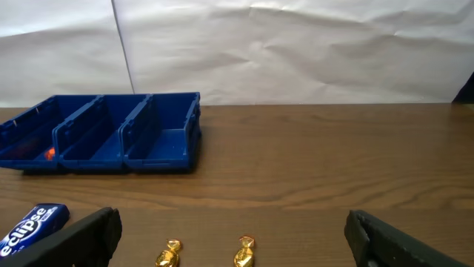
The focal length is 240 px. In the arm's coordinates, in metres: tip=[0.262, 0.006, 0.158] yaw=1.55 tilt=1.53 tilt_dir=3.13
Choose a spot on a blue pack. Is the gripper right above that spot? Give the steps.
Blue pack: at (29, 224)
Where the gripper would land: below the image
Gap right in the image ≈ -0.244 m
Gap up in the image ≈ 0.111 m
Image right, in the arm's axes = (cos(yaw), sin(yaw)) = (cos(1.55), sin(1.55)) = (0.021, 1.000)
Image up, in the arm's axes = (-sin(yaw), cos(yaw)) = (-1.000, 0.021)
Move = gap right × image right + gap up × image up = -0.244 × (0.021, 1.000) + 0.111 × (-1.000, 0.021) = (-0.116, -0.242) m
New position = tip + move = (0.262, 0.006) + (-0.116, -0.242) = (0.146, -0.236) m
Length of the move = √((-0.116)² + (-0.242)²) = 0.268 m
Lined up (within 0.02 m)? 0.268 ≥ 0.02, so no
